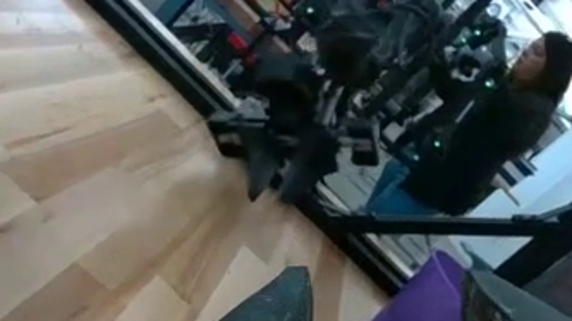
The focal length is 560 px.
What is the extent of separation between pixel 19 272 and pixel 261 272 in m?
0.256

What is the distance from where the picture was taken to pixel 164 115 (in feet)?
2.138

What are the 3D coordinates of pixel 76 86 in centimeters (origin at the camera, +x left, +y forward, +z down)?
(19.5, 55.0, -6.8)

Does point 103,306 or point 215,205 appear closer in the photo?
point 103,306

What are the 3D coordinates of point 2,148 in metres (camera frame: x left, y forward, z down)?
(0.192, 0.401, -0.007)

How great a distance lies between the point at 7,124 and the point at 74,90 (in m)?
0.121

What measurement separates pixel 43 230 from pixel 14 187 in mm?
37

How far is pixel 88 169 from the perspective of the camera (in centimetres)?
45.8

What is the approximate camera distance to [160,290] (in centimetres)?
40.8

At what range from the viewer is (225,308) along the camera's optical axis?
1.479ft

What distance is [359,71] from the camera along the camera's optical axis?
58.6 centimetres

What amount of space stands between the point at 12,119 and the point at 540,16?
5.155 meters

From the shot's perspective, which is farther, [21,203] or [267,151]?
[267,151]

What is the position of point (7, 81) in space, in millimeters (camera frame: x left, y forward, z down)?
(220, 471, -62)

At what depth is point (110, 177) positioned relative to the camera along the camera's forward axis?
473 mm

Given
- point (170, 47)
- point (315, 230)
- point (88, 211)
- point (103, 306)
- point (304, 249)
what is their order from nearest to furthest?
point (103, 306)
point (88, 211)
point (304, 249)
point (315, 230)
point (170, 47)

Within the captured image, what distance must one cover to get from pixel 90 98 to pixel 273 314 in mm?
512

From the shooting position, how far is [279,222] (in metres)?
0.671

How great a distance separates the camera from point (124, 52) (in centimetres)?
70.8

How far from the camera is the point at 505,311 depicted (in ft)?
0.263

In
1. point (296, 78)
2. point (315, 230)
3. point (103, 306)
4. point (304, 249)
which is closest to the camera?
point (103, 306)

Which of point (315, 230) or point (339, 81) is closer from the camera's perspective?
point (339, 81)

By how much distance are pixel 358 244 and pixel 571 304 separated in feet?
6.493
